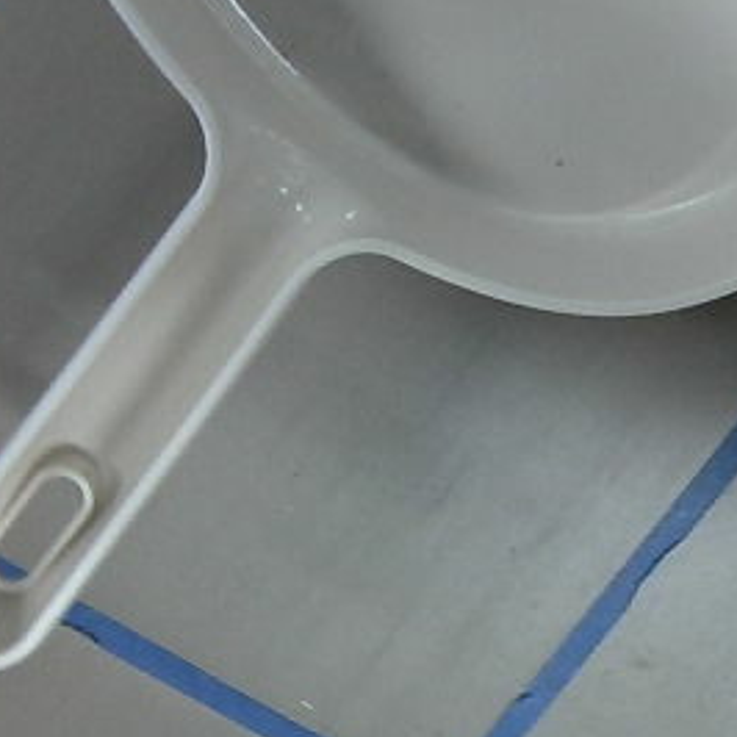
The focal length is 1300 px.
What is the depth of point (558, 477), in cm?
37.7
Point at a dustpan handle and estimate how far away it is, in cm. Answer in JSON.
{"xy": [151, 372], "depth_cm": 29.7}
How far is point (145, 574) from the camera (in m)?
0.38
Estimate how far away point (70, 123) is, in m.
0.33
